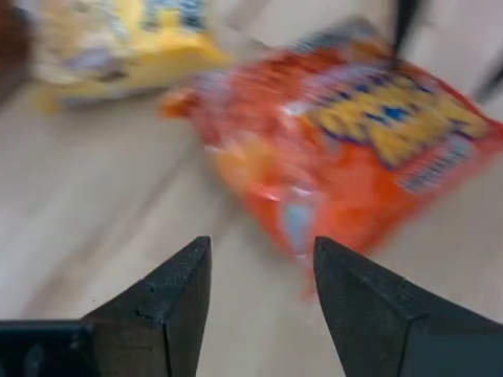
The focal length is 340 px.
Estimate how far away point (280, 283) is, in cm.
17.6
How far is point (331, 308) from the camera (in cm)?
9.0
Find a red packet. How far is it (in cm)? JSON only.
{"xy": [354, 136], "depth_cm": 16.4}
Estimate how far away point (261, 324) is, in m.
0.169
